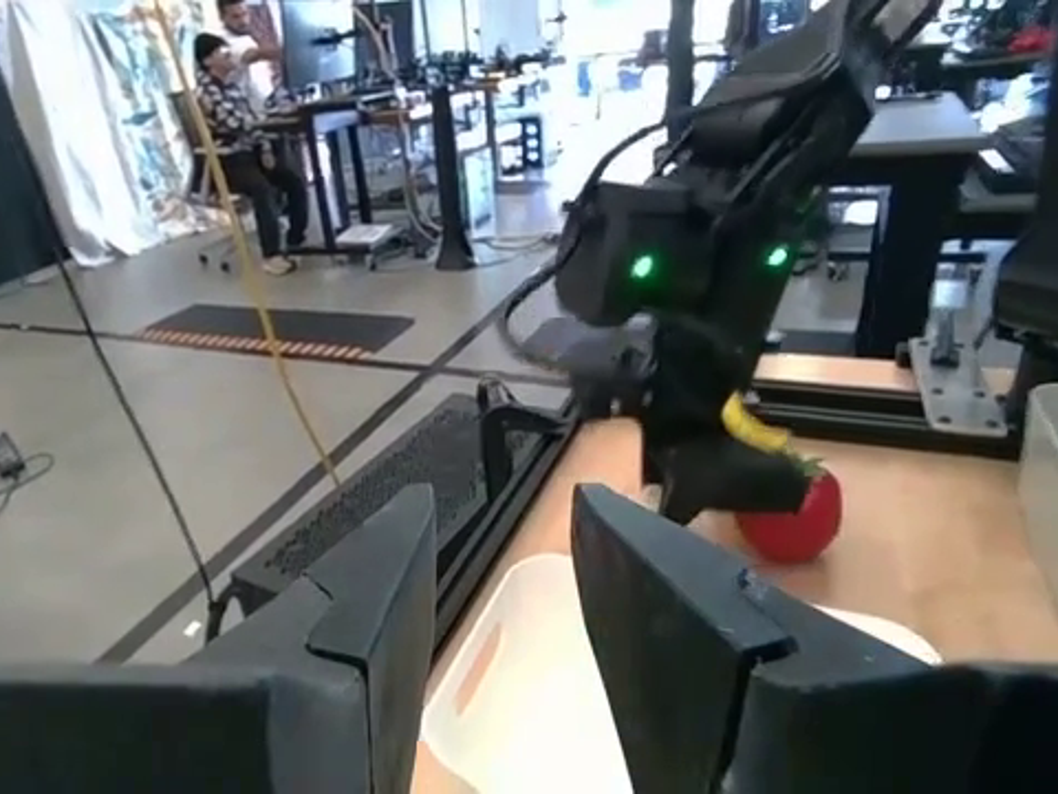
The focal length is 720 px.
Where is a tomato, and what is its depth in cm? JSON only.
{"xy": [790, 539], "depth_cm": 46.1}
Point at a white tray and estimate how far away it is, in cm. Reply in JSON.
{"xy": [530, 739], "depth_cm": 37.2}
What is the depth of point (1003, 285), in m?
0.507
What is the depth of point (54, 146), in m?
4.415
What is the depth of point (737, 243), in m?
0.366
